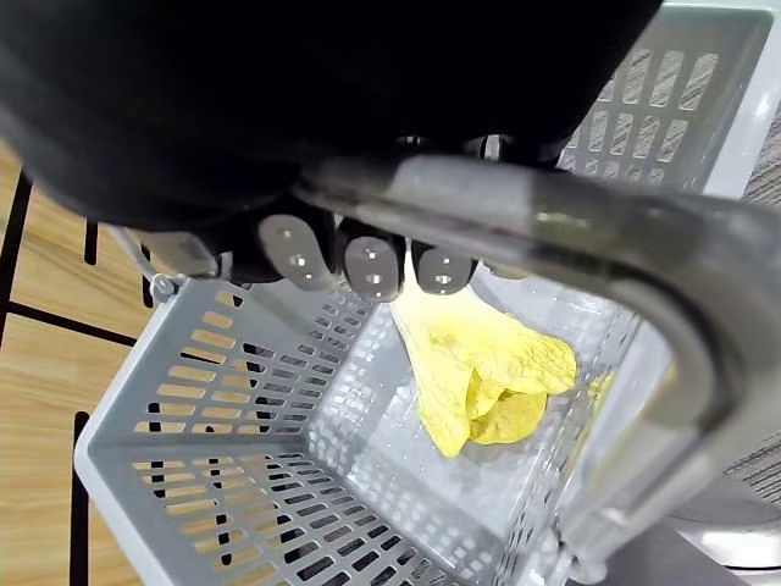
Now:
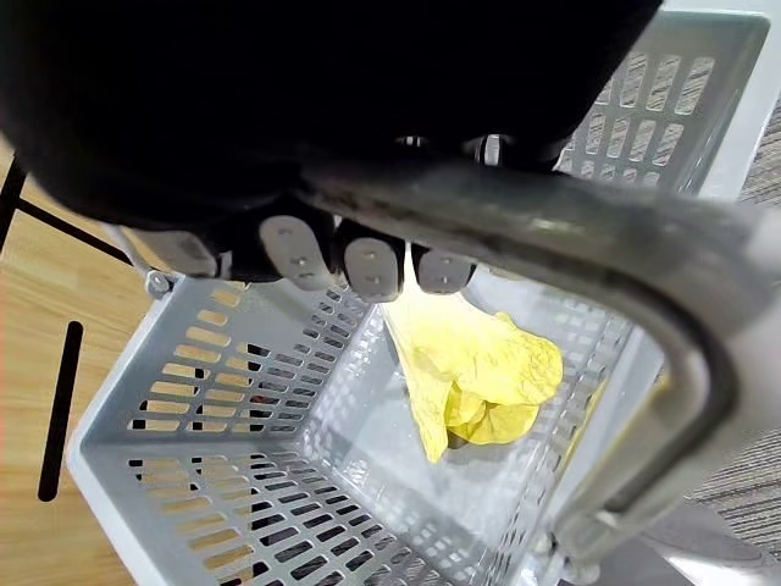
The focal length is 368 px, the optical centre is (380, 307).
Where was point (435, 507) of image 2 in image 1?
[488, 516]
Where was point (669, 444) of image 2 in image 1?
on the gripper
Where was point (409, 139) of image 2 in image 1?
on the gripper
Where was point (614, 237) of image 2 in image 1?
on the gripper
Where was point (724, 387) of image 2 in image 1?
on the gripper
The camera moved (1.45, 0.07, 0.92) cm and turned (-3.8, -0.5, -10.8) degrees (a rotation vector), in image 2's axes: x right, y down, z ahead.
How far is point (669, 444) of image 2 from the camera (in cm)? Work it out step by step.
In image 1: it moves with the camera, so can't triangulate
Depth ~ 5.8 cm
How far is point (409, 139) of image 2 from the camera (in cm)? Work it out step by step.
In image 1: it moves with the camera, so can't triangulate
Depth ~ 5.6 cm
